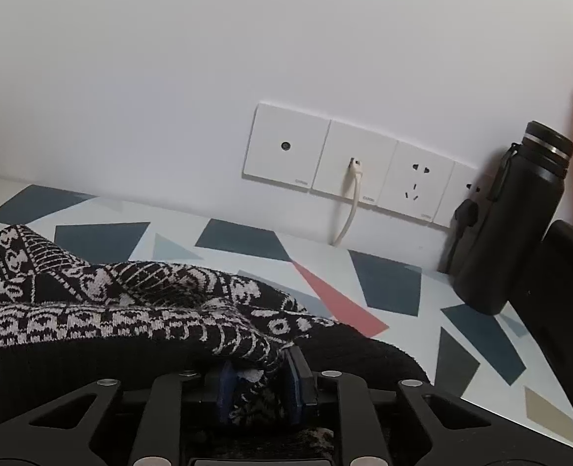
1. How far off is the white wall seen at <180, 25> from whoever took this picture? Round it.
The camera is 37 cm from the white wall seen at <180, 25>.
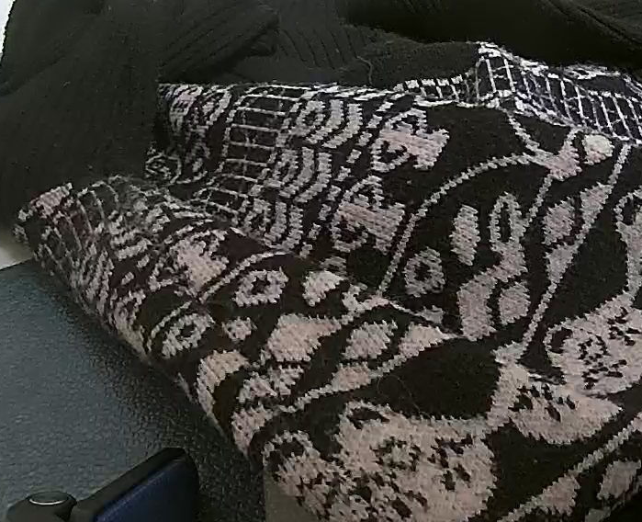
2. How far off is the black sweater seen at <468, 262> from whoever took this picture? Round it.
The camera is 16 cm from the black sweater seen at <468, 262>.
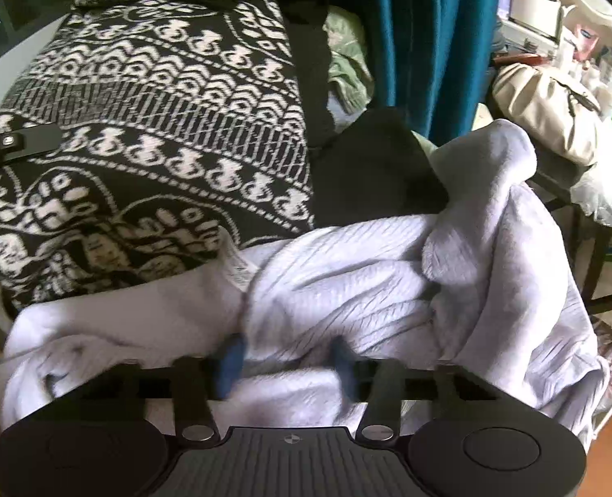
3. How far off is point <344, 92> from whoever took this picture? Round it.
The camera is 27 cm from point <344, 92>.
